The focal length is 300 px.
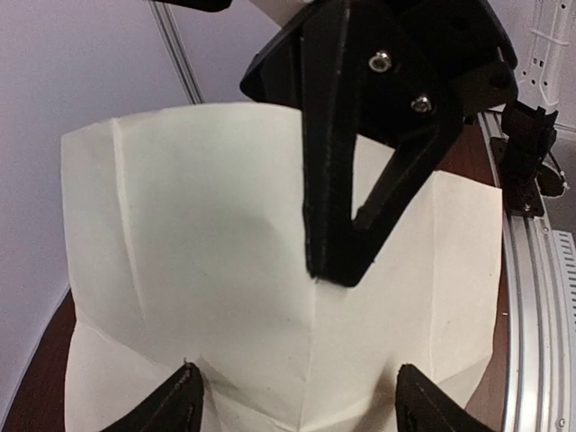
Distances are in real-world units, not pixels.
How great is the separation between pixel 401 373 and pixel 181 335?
0.07 metres

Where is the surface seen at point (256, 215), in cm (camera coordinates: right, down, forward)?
(-1.0, -0.2, 7.4)

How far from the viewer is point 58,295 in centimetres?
45.3

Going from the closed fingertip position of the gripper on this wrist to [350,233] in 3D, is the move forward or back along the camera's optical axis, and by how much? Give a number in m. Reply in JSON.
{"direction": "back", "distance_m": 0.017}

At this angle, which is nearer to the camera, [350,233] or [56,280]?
[350,233]

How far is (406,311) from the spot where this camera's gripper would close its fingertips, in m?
0.04

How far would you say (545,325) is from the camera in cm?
27.1

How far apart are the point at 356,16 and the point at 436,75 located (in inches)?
1.38

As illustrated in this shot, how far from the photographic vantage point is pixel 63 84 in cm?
41.5

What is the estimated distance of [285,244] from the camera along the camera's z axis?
0.07 metres

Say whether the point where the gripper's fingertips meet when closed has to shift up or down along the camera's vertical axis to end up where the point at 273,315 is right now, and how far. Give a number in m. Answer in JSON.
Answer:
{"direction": "up", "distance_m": 0.029}

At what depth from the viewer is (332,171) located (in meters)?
0.07

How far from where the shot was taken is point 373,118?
0.314ft

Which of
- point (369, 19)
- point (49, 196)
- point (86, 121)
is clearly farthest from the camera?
point (86, 121)

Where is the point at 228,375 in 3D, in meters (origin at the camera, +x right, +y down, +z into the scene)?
(-0.021, 0.047, 0.085)

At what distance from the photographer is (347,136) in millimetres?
73

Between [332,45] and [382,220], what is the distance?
1.96 inches

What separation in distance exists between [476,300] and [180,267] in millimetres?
133

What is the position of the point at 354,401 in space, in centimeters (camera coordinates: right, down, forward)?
(1.9, 5.7, 8.5)

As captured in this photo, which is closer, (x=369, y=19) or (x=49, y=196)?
(x=369, y=19)

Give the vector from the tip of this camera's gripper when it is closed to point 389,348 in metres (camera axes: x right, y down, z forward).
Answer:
(0.030, -0.011, 0.000)

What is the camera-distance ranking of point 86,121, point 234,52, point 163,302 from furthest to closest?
point 234,52, point 86,121, point 163,302

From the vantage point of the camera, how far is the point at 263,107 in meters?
0.07

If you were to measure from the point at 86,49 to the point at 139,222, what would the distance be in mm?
624

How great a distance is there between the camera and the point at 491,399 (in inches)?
9.59

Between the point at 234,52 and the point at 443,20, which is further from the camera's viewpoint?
the point at 234,52
